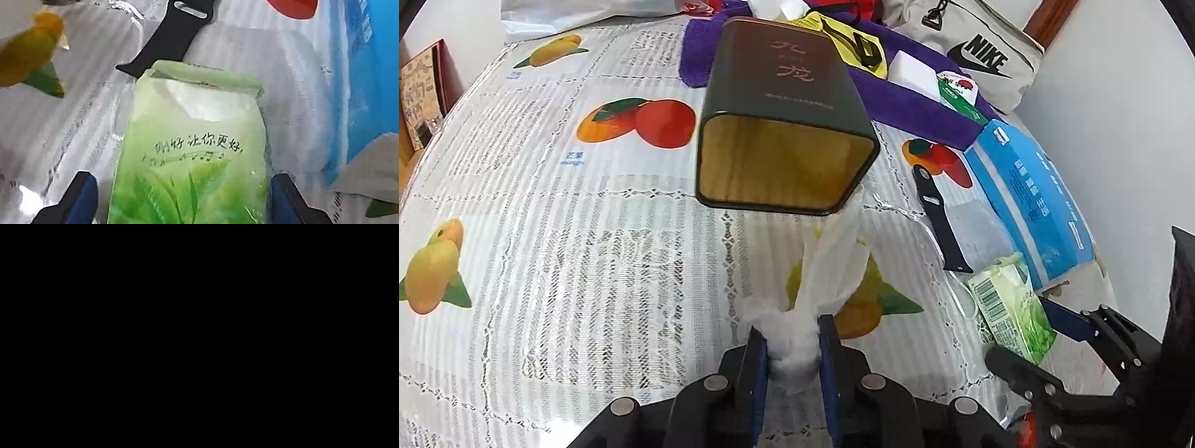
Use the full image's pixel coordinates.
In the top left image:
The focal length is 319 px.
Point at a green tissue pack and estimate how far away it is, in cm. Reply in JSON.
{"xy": [191, 169], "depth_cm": 10.8}
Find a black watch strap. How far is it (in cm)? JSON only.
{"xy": [175, 30], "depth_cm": 17.8}
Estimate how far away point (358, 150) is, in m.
0.103
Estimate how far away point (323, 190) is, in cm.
12.9
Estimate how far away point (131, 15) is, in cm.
18.7
